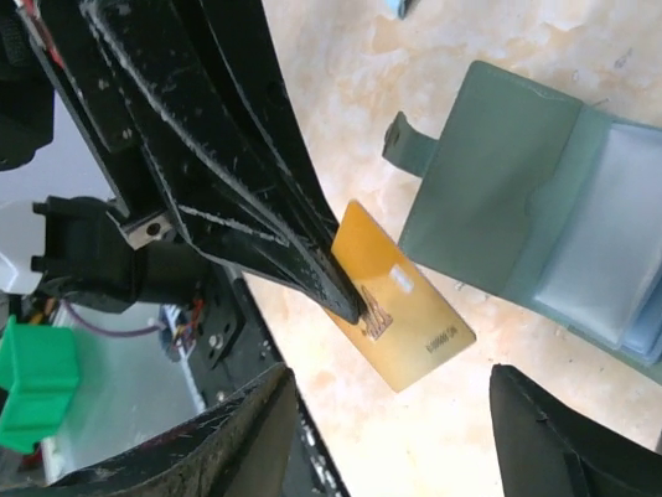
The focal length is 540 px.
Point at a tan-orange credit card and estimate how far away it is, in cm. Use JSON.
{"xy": [419, 337], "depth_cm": 17.1}
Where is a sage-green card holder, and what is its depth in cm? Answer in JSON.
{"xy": [480, 185], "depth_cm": 26.9}
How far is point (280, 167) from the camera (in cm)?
18.0
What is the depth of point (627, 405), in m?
0.249
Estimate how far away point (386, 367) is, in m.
0.202
